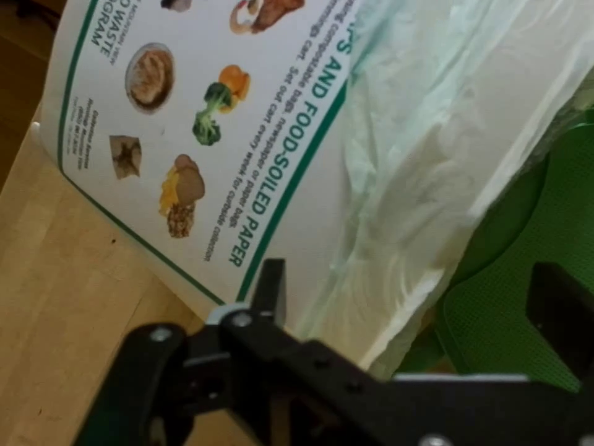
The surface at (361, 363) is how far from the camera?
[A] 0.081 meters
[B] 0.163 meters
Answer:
[B]
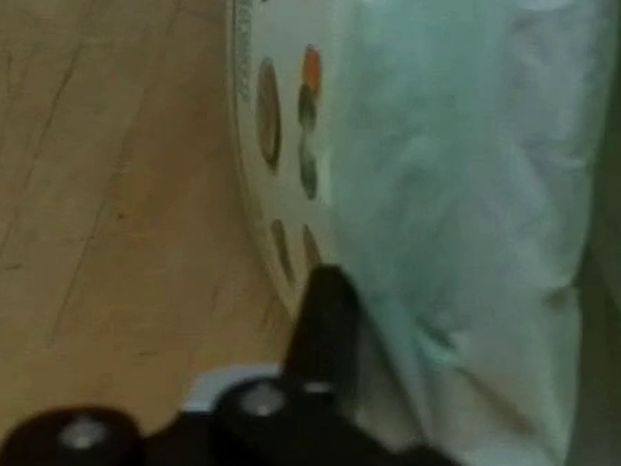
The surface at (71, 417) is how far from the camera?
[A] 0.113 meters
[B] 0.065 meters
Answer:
[A]
